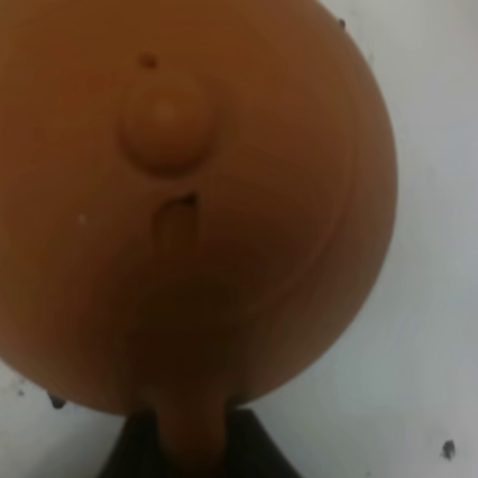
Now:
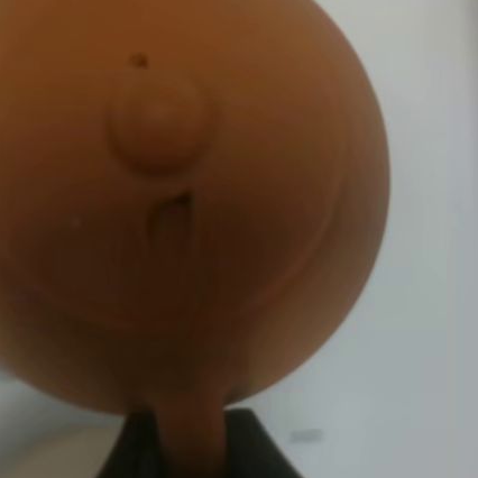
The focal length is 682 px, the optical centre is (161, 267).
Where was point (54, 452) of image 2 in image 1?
out of view
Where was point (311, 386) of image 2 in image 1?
[476, 379]
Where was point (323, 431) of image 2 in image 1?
out of view
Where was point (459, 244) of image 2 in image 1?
out of view
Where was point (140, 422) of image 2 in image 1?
on the gripper
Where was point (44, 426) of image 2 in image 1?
hidden
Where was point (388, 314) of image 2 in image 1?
out of view
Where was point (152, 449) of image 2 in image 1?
on the gripper
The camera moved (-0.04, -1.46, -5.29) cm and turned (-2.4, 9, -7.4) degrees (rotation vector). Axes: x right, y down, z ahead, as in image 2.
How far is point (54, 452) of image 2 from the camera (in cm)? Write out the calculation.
Same point in image 1: out of view, so can't triangulate
Depth: about 26.6 cm
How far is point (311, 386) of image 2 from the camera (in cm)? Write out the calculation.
Same point in image 1: (476, 379)
Lens distortion: too large to triangulate
Depth: about 35.4 cm
